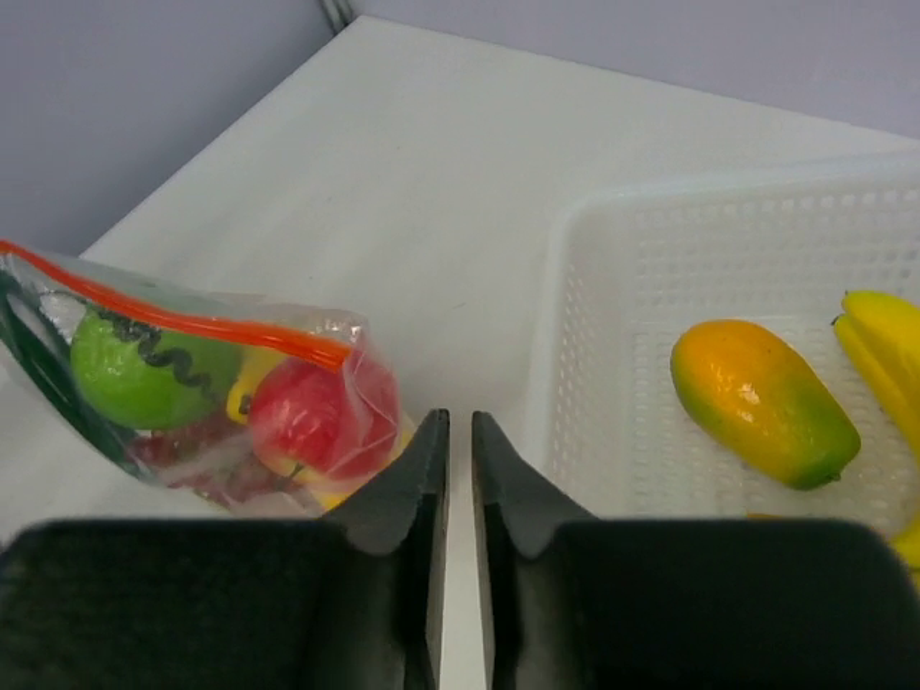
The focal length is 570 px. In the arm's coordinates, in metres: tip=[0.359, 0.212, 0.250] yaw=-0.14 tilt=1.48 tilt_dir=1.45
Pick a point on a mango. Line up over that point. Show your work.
Mango: pixel (762, 403)
Where the gripper would land: (558, 595)
Offset right in the image ≈ 0.123 m
Offset up in the image ≈ 0.074 m
Image right, in the arm's axes = (cos(yaw), sin(yaw)) = (cos(-0.14), sin(-0.14)) = (0.990, -0.140)
Image up, in the arm's axes = (-sin(yaw), cos(yaw)) = (0.140, 0.990)
Move = offset right * image right + offset up * image up = 0.123 * (0.990, -0.140) + 0.074 * (0.140, 0.990) = (0.132, 0.056) m
New position = tip + move = (0.359, 0.212) + (0.132, 0.056) = (0.491, 0.268) m
Distance to move = sqrt(0.132^2 + 0.056^2) = 0.143 m
Lined up already (within 0.02 m)? 0.143 >= 0.02, so no
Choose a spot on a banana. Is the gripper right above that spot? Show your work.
Banana: pixel (884, 338)
Where the gripper would land: (558, 595)
Offset right in the image ≈ 0.194 m
Offset up in the image ≈ 0.105 m
Image right, in the arm's axes = (cos(yaw), sin(yaw)) = (cos(-0.14), sin(-0.14)) = (0.990, -0.140)
Image up, in the arm's axes = (-sin(yaw), cos(yaw)) = (0.140, 0.990)
Move = offset right * image right + offset up * image up = 0.194 * (0.990, -0.140) + 0.105 * (0.140, 0.990) = (0.207, 0.077) m
New position = tip + move = (0.359, 0.212) + (0.207, 0.077) = (0.566, 0.289) m
Distance to move = sqrt(0.207^2 + 0.077^2) = 0.221 m
Lined up (within 0.02 m)? 0.221 >= 0.02, so no
